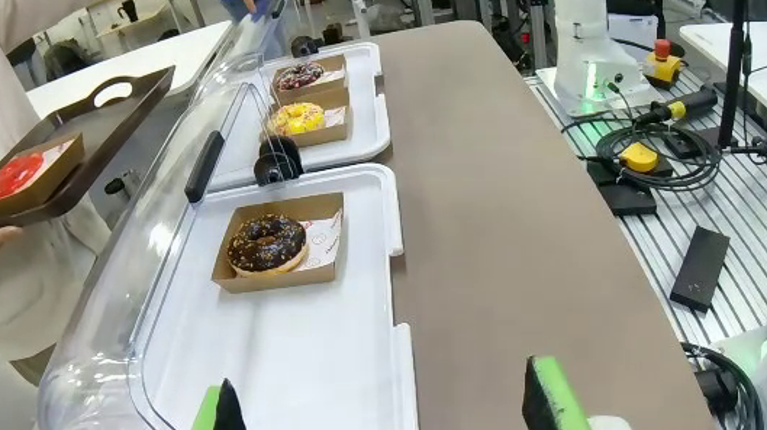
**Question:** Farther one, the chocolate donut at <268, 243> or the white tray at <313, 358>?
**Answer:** The chocolate donut sits farther back.

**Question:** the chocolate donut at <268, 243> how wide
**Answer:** Probably around 9.0 cm.

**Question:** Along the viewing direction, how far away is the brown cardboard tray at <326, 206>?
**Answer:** The brown cardboard tray at <326, 206> sits about 63.5 cm away.

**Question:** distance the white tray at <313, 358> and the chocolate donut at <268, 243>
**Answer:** Roughly 15.8 cm in a straight line.

